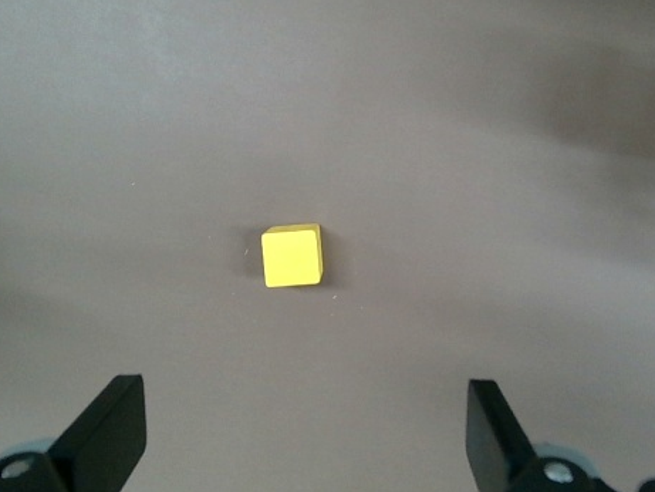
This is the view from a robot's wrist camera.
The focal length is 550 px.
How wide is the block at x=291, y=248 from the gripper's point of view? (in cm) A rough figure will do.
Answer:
Somewhere near 5 cm.
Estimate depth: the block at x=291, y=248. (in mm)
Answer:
Maybe 494 mm.
